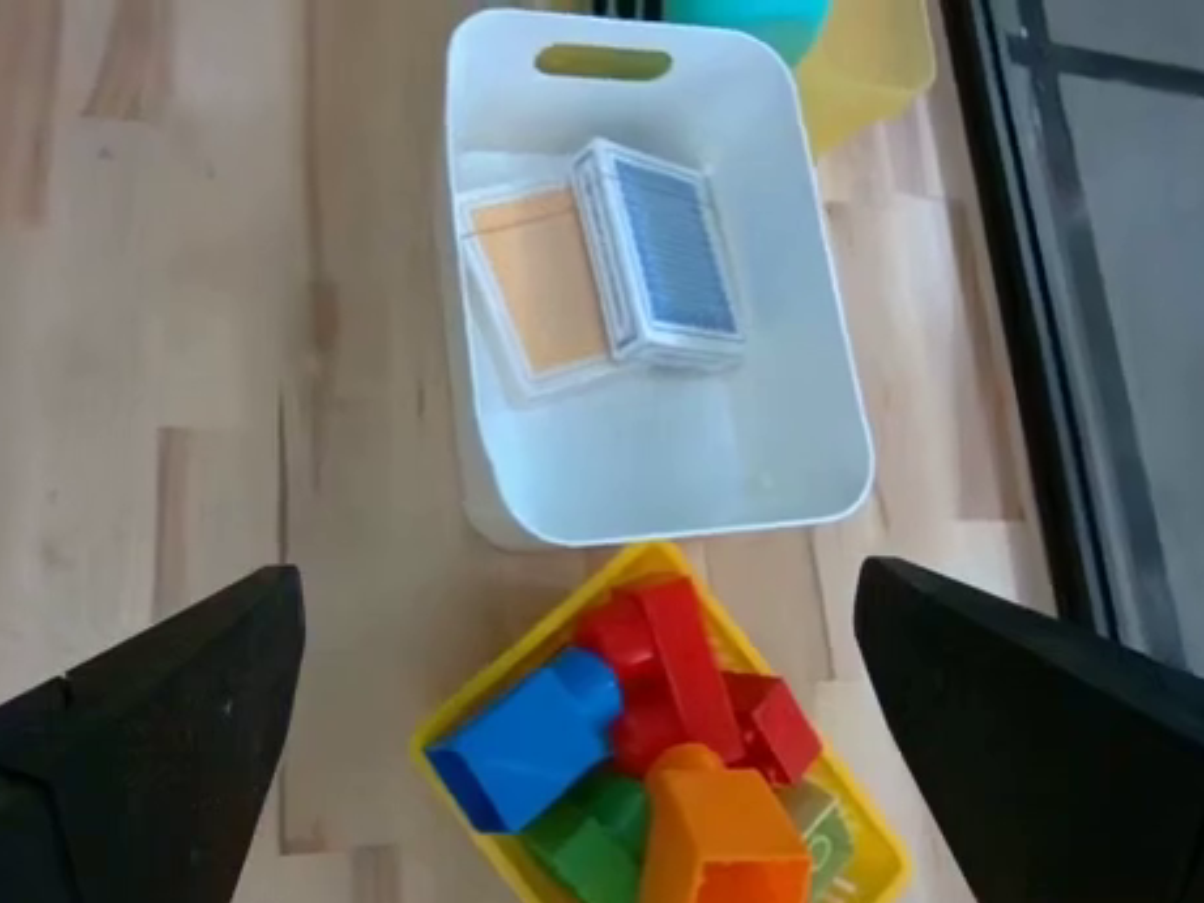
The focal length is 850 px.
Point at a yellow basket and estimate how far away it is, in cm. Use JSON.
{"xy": [871, 883], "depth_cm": 29.6}
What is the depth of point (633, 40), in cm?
32.4
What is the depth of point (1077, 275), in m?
1.622
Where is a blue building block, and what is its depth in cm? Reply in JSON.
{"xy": [521, 752], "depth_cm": 23.9}
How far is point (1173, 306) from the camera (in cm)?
167.2
